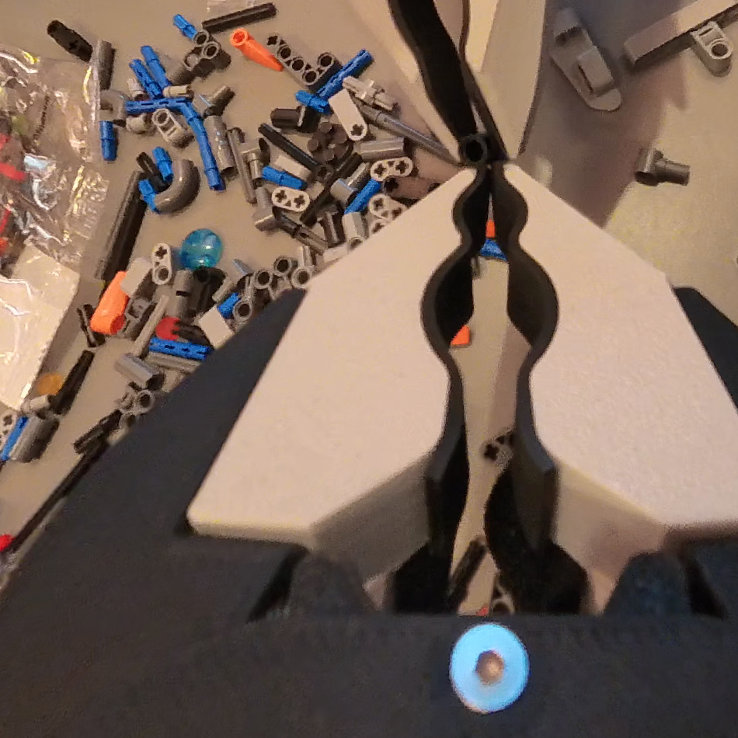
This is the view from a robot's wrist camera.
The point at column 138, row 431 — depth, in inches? 3.3 in
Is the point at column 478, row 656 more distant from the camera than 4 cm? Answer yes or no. Yes
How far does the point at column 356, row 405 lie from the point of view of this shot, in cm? 8.1 cm
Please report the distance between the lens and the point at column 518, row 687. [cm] 5.4 cm
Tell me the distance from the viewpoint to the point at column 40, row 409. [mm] 261 mm
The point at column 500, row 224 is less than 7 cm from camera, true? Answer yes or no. No
